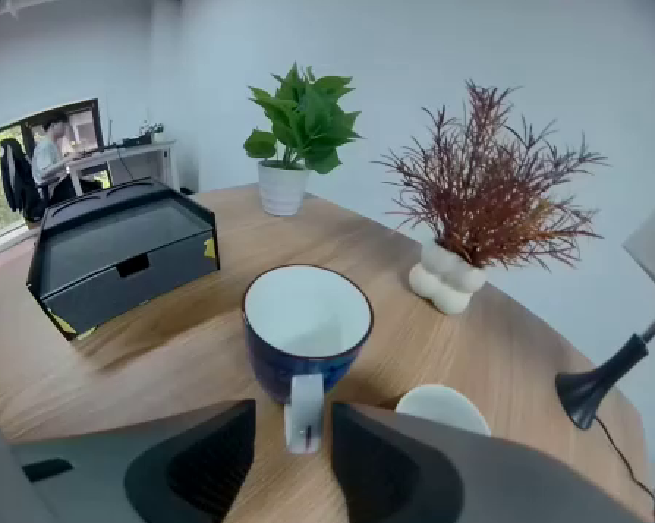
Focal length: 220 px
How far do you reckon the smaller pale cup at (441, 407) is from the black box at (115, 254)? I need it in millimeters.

Roughly 322 millimeters

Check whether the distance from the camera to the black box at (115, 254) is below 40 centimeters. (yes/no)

Yes

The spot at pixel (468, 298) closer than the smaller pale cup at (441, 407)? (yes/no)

No

